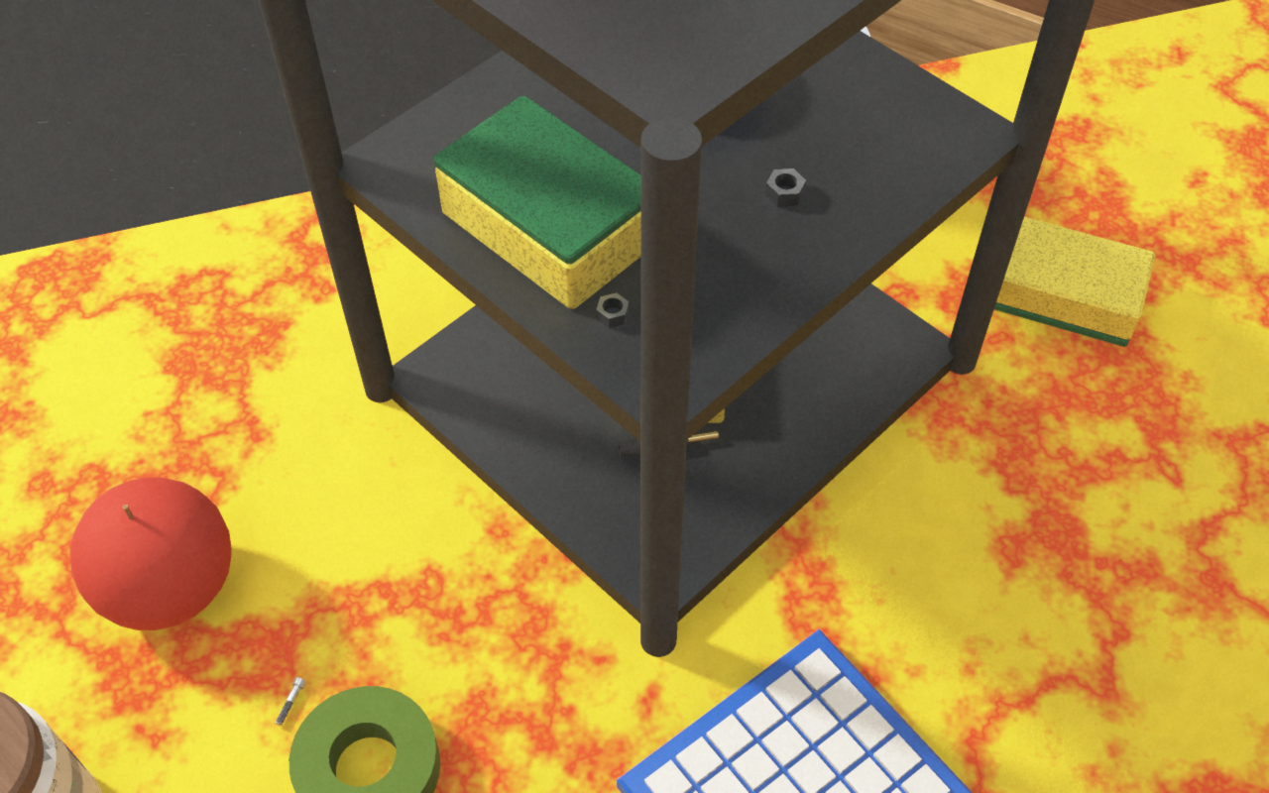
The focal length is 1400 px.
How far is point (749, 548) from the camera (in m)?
0.746
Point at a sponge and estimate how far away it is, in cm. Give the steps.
Position in the image: (1076, 282)
Edges: (1063, 328), (1089, 235)
Size in pixels = √((1089 − 1063)² + (328 − 235)²) = 97 px
True size ≈ 6.0 cm
Depth = focal length × true size ÷ size in pixels = 1400 × 6.0 ÷ 97 = 86.6 cm
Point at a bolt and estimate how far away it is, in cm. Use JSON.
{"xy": [290, 700], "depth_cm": 70.1}
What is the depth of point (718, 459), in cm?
77.3
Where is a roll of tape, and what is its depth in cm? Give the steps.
Position in the image: (359, 723)
Edges: (293, 739), (435, 739)
Size in pixels = 435 − 293 = 142 px
True size ≈ 6.8 cm
Depth = focal length × true size ÷ size in pixels = 1400 × 6.8 ÷ 142 = 67.0 cm
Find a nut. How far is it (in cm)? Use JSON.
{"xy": [610, 303], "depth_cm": 61.4}
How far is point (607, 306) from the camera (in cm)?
61.5
